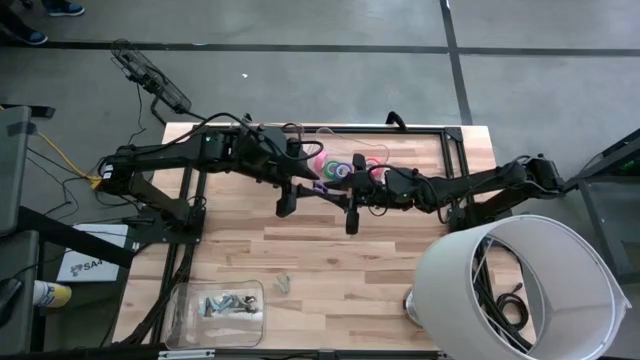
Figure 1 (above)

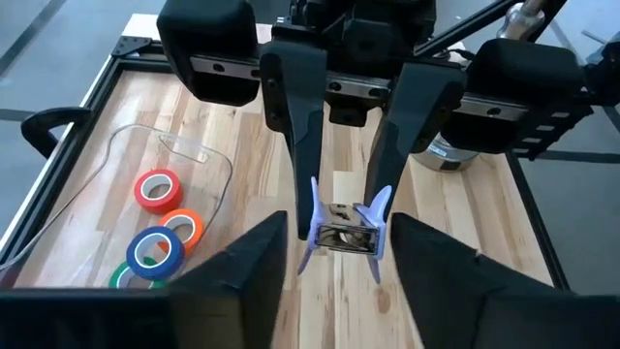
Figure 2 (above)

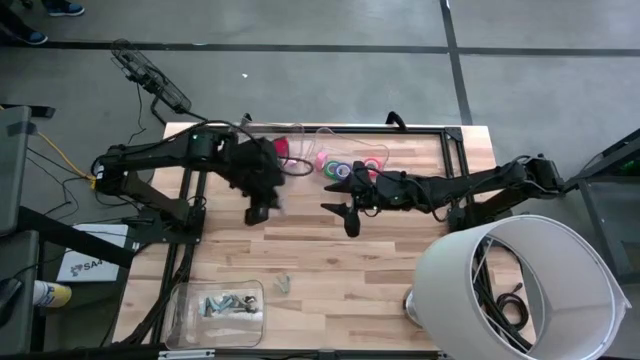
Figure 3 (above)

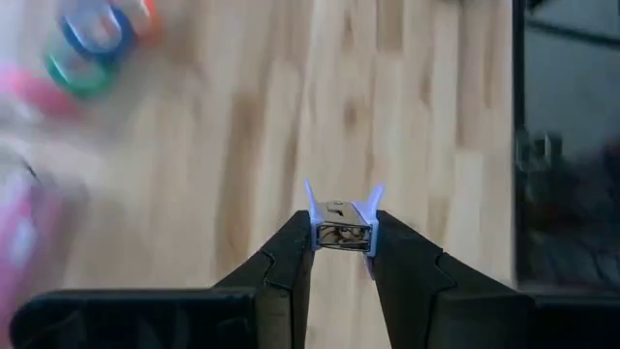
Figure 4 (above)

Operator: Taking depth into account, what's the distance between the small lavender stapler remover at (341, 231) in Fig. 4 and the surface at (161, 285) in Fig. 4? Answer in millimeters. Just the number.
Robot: 318
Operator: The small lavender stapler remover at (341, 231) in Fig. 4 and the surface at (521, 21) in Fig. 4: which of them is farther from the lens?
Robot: surface at (521, 21) in Fig. 4
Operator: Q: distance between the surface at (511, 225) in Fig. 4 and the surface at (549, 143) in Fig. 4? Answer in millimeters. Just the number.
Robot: 125
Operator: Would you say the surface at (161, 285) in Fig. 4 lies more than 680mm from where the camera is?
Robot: Nope
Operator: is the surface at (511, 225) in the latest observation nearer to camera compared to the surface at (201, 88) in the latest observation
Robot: Nope
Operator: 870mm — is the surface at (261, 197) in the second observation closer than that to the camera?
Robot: Yep
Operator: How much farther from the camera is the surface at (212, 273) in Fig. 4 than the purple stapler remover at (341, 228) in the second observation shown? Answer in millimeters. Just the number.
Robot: 254
